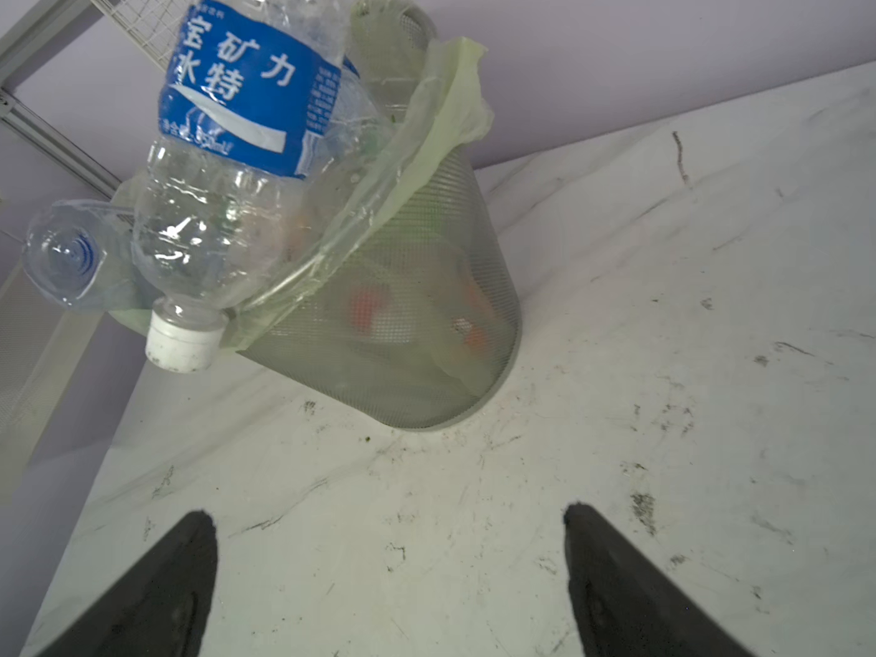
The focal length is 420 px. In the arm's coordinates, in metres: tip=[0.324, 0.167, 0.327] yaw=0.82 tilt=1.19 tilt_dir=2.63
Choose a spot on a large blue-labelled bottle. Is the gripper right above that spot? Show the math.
Large blue-labelled bottle: pixel (238, 120)
Where the gripper would land: (591, 599)
Offset right in the picture ~ -0.039 m
Offset up in the picture ~ 0.127 m
Picture right, in the arm's axes = (cos(yaw), sin(yaw)) = (cos(0.82), sin(0.82)) = (0.682, 0.731)
Picture up, in the arm's axes = (-sin(yaw), cos(yaw)) = (-0.731, 0.682)
Move = offset right * picture right + offset up * picture up = -0.039 * (0.682, 0.731) + 0.127 * (-0.731, 0.682) = (-0.119, 0.058) m
Goal = tip + move = (0.324, 0.167) + (-0.119, 0.058) = (0.205, 0.225) m
Length of the move = sqrt((-0.119)**2 + 0.058**2) = 0.132 m
Lined up (within 0.02 m)? 0.132 >= 0.02, so no
